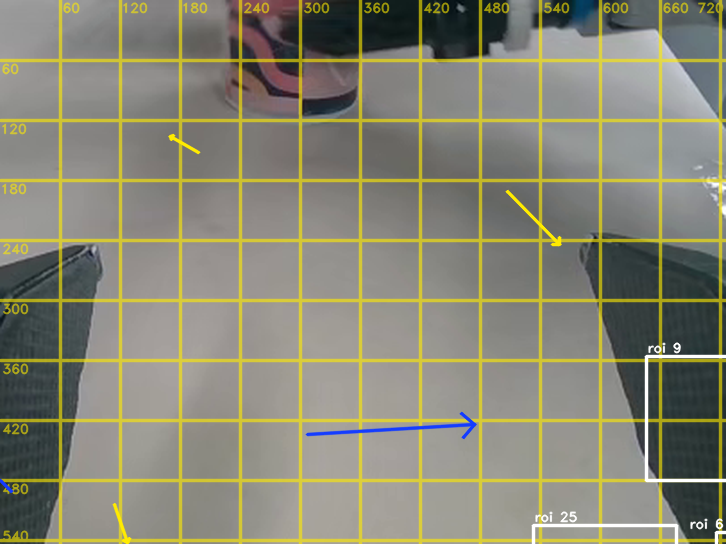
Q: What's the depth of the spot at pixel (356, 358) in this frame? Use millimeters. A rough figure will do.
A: approximately 234 mm
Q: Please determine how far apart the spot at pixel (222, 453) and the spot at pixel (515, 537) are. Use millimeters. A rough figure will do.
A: approximately 81 mm
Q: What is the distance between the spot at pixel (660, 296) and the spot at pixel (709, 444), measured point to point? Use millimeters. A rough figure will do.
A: approximately 18 mm
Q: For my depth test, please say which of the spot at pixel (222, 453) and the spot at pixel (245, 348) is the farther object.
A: the spot at pixel (245, 348)
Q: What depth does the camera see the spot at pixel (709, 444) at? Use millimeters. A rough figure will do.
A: approximately 78 mm
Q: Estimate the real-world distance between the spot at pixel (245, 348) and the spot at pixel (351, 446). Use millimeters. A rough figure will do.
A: approximately 51 mm
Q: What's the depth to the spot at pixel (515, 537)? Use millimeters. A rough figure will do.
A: approximately 188 mm
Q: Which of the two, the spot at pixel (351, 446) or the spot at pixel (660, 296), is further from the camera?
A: the spot at pixel (351, 446)
